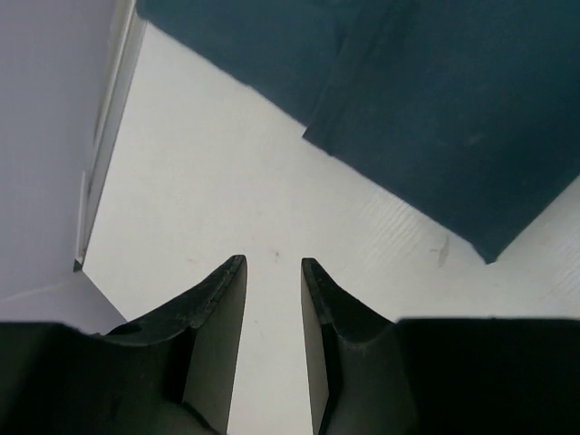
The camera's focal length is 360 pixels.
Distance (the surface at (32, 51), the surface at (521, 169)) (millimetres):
496
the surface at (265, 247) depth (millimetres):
395
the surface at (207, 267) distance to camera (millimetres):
447
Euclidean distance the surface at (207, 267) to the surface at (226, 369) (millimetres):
355
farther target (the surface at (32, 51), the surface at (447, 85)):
surface at (32, 51)
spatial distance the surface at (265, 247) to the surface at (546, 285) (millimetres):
256
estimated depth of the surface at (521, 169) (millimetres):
252
